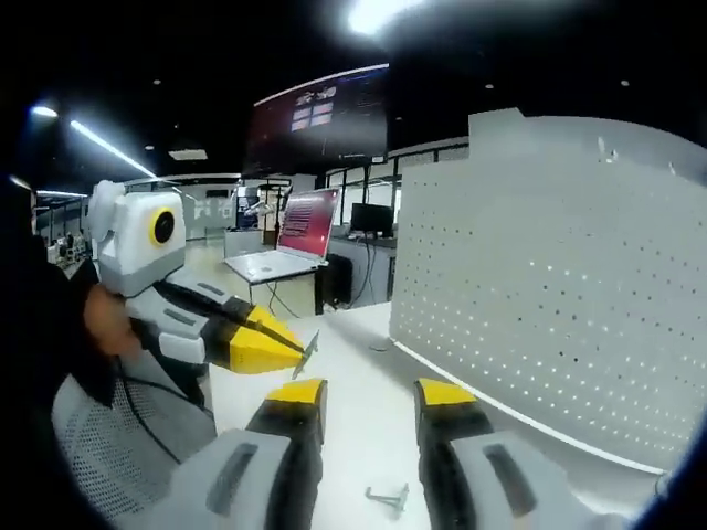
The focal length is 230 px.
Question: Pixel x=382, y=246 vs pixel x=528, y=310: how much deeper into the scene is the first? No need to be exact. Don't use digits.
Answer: seven feet

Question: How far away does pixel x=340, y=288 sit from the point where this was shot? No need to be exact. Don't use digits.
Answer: nine feet

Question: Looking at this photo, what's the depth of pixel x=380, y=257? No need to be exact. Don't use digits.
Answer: eight feet

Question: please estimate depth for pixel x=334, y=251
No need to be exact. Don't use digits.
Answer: ten feet

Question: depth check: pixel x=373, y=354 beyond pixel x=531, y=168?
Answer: yes

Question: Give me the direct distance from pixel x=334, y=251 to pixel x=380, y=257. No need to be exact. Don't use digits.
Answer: three feet

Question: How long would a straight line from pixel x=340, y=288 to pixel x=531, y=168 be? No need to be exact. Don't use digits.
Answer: eight feet

